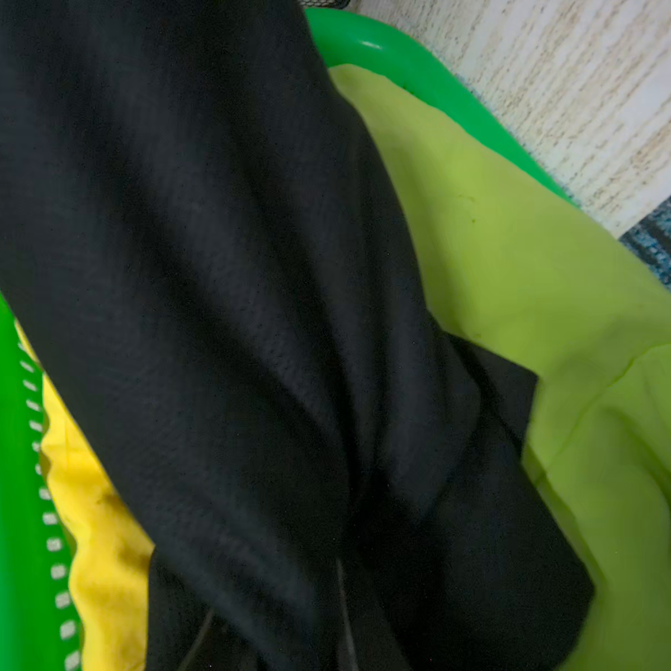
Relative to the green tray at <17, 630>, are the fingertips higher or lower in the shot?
higher
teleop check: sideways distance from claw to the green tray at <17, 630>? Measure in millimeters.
left by 71
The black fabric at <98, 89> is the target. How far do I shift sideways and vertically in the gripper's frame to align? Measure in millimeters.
left by 34, up by 94
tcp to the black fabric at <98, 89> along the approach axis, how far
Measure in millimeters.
11
